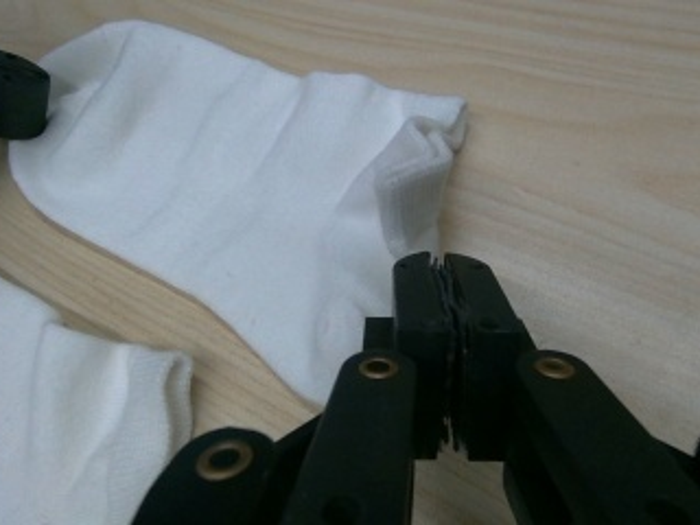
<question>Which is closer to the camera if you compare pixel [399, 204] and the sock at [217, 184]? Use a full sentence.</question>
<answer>Weighing pixel [399, 204] against the sock at [217, 184] for camera distance, the nearer is pixel [399, 204].</answer>
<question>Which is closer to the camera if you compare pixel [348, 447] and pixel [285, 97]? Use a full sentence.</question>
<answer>Weighing pixel [348, 447] against pixel [285, 97] for camera distance, the nearer is pixel [348, 447].</answer>
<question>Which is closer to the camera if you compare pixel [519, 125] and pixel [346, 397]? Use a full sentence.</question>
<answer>Weighing pixel [519, 125] against pixel [346, 397] for camera distance, the nearer is pixel [346, 397].</answer>
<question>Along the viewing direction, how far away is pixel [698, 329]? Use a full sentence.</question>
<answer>Along the camera's viewing axis, pixel [698, 329] is 99 mm out.</answer>
